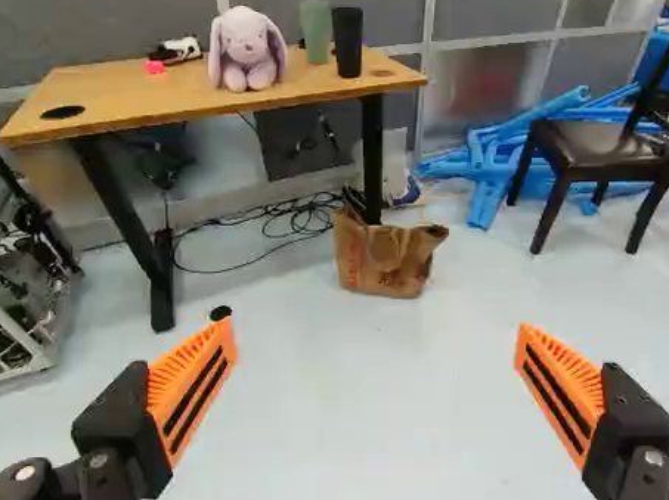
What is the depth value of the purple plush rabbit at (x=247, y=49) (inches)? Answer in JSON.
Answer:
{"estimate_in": 34.3}
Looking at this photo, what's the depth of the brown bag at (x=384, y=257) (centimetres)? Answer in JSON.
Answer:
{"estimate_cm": 122.7}
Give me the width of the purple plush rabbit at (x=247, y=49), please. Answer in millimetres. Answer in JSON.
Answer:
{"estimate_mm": 188}
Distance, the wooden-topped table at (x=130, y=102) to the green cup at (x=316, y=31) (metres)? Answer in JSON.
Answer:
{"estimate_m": 0.566}
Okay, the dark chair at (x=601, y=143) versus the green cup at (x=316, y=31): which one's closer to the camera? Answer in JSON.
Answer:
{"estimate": "green cup"}
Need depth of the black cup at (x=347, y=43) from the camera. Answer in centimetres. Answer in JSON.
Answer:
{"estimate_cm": 97.4}
